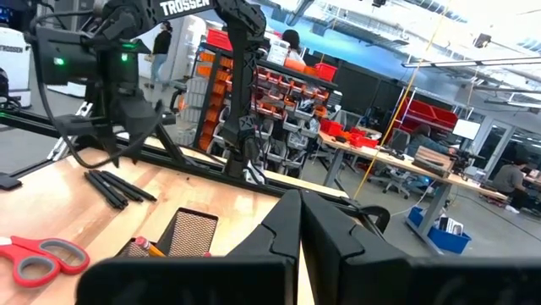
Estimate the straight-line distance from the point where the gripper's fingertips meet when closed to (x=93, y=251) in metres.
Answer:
0.385

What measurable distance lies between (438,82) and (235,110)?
17.954 feet

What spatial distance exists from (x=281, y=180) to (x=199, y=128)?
6.618 feet

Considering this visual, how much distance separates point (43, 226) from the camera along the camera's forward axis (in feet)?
1.265

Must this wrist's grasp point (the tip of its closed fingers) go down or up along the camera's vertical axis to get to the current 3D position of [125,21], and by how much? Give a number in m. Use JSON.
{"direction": "up", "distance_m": 0.213}

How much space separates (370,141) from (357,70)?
8.665 feet

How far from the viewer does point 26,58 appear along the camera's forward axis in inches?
102.75

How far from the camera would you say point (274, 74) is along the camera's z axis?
90.68 inches

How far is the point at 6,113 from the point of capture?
654 millimetres

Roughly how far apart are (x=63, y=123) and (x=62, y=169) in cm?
19.2

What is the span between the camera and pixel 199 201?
59.1 centimetres

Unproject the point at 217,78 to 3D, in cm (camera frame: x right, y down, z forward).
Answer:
(-51.7, -71.2, 257.2)

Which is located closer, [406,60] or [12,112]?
[12,112]

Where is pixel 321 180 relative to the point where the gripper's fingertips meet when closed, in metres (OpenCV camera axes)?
(0.579, 0.304, 3.150)

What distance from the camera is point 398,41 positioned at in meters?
4.825

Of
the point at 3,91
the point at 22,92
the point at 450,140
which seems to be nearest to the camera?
the point at 3,91

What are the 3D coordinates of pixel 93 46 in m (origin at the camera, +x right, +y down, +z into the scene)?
(-0.262, -0.157, 0.395)

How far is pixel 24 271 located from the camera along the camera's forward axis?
0.312 m

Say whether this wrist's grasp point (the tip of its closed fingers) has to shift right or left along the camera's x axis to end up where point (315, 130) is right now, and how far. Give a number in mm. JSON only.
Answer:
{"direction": "right", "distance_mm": 363}

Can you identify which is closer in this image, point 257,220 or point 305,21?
point 257,220

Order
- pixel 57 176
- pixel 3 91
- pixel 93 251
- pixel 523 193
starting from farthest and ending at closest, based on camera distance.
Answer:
1. pixel 523 193
2. pixel 3 91
3. pixel 57 176
4. pixel 93 251

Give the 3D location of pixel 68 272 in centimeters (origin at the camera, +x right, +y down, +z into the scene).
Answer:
(-24.6, 14.3, 32.6)

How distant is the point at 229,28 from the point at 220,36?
7.405 feet

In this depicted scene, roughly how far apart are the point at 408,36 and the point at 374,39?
0.590m

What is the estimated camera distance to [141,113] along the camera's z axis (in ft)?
1.430

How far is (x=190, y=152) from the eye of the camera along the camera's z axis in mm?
809

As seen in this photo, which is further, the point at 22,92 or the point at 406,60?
the point at 406,60
